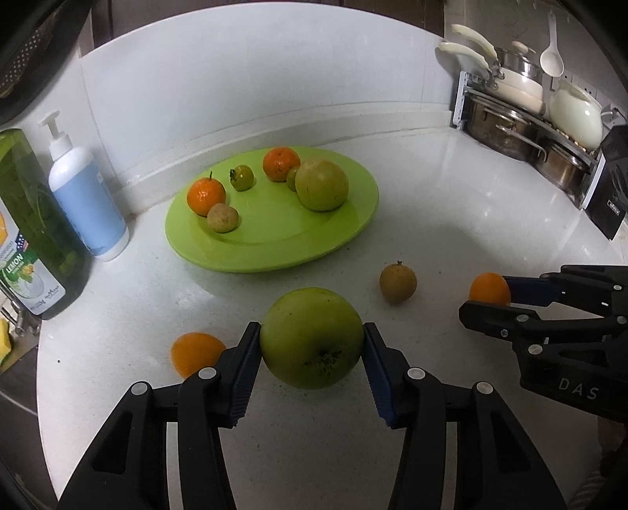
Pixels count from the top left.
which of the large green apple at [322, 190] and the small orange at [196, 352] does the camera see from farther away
The large green apple is deeper.

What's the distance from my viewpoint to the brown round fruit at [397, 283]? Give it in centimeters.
Depth: 15.0 centimetres.

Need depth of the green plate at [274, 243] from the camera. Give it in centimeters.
19.3 centimetres from the camera.

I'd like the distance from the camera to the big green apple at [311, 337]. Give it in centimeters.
Maybe 9.3 centimetres.

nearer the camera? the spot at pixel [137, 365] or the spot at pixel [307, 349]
That's the spot at pixel [307, 349].

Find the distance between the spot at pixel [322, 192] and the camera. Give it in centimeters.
Around 20.0 centimetres.

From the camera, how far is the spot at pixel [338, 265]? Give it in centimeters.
I'd estimate 18.9 centimetres.

